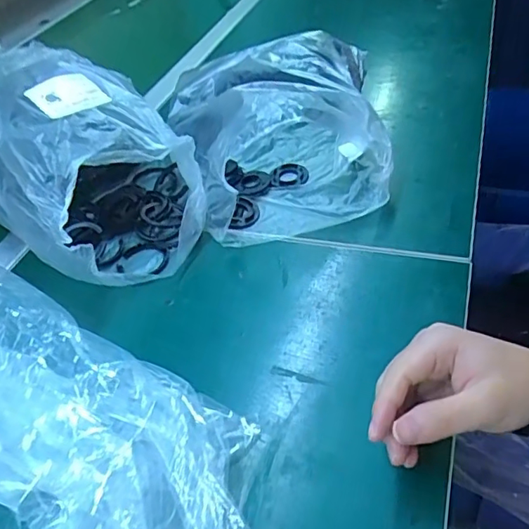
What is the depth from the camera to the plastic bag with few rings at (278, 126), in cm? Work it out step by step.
Edge pixels: (166, 121), (364, 64)
True size parallel to the image plane ≈ 23.9 cm
Size in pixels = √((364 - 166)² + (121 - 64)²) = 206 px
Focal length ≈ 520 px
Depth = focal length · true size / size in pixels = 520 · 23.9 / 206 = 60.3 cm
